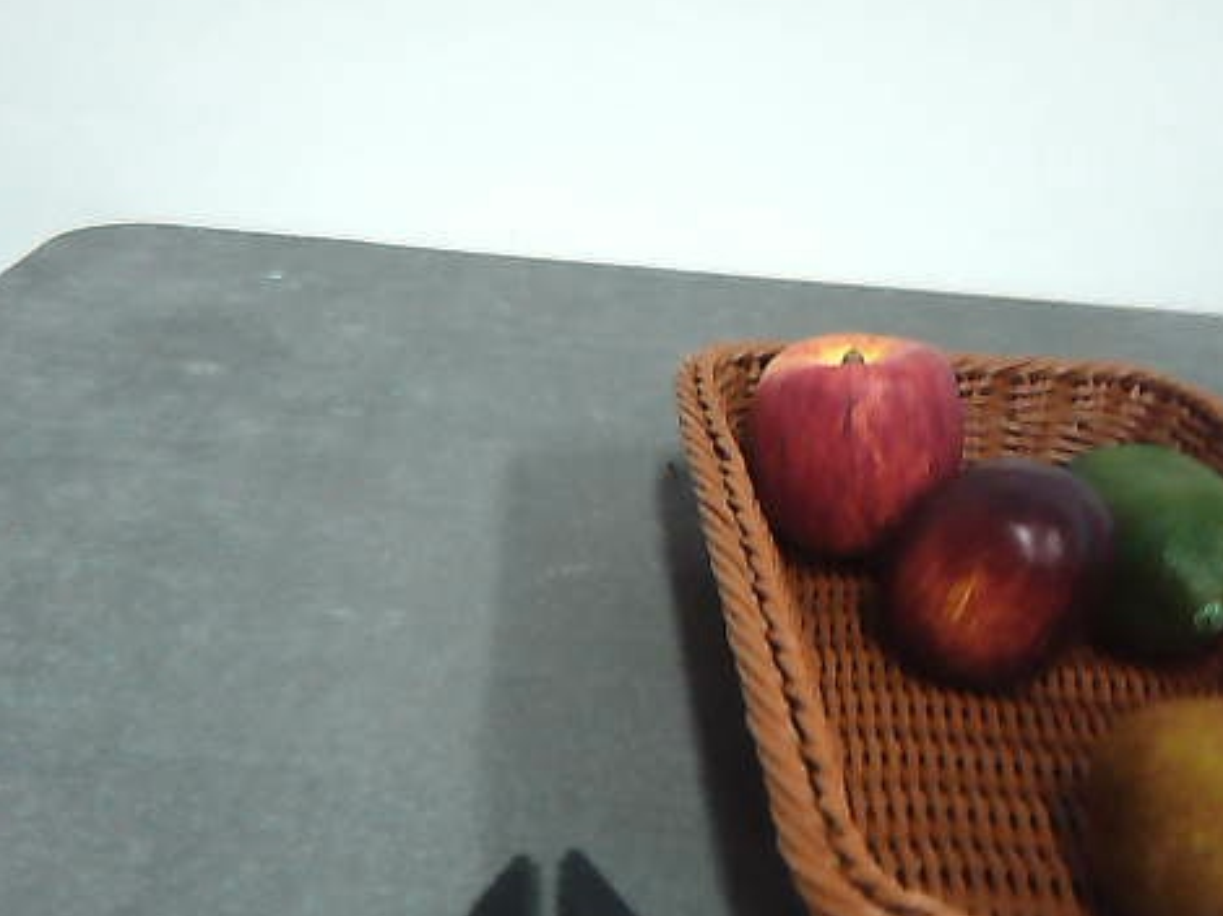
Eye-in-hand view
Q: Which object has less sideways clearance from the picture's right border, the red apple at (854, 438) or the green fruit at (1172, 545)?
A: the green fruit
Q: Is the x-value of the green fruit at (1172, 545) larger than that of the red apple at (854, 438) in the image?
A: yes
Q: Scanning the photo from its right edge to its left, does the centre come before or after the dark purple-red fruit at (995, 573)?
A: after
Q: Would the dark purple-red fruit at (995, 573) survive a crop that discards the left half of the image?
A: yes
